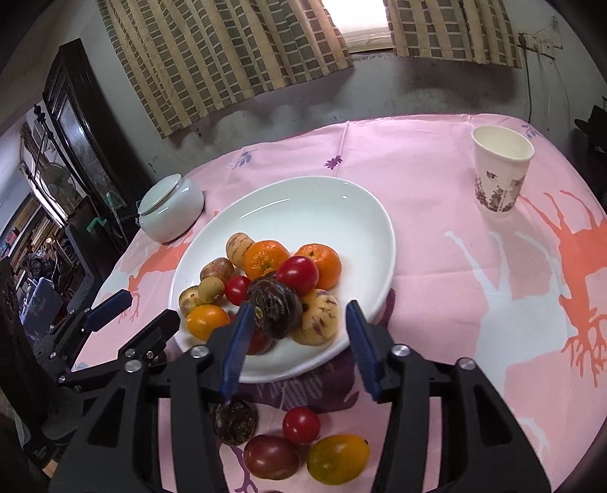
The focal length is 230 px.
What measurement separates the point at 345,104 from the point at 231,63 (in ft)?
1.465

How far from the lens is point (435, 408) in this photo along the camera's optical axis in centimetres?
11.6

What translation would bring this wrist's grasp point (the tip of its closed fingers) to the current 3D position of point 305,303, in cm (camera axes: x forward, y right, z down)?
(4.0, 0.2, 0.5)

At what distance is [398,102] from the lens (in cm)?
68.8

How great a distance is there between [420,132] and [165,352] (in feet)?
1.615

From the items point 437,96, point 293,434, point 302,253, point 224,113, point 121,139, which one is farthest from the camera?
point 121,139

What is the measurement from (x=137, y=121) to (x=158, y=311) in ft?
4.152

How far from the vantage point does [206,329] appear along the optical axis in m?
0.188

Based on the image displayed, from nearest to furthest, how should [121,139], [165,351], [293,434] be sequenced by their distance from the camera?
1. [293,434]
2. [165,351]
3. [121,139]

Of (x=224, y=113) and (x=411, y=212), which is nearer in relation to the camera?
(x=411, y=212)

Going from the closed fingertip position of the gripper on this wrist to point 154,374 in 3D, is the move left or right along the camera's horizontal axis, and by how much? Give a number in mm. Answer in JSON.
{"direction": "left", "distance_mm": 56}

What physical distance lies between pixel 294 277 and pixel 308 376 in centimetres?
8.3

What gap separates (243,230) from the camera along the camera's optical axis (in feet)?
1.022

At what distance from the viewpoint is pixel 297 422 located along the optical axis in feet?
0.413

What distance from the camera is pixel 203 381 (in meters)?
0.063

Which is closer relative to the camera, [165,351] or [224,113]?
[165,351]

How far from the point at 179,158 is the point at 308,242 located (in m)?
1.179

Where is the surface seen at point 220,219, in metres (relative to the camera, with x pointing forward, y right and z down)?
(0.315, -0.112, -0.040)

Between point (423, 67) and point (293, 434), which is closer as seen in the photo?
point (293, 434)

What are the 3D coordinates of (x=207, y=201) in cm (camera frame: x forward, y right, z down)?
(41.2, -17.7, -8.7)

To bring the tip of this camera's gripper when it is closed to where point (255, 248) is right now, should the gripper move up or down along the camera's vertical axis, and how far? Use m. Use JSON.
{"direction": "up", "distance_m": 0.036}

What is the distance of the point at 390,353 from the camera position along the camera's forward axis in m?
0.069

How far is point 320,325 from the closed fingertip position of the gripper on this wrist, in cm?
3.6

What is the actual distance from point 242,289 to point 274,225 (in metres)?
0.109

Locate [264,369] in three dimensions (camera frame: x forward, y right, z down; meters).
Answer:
(0.165, -0.028, 0.096)

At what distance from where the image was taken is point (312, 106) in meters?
0.788

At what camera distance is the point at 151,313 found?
10.91 inches
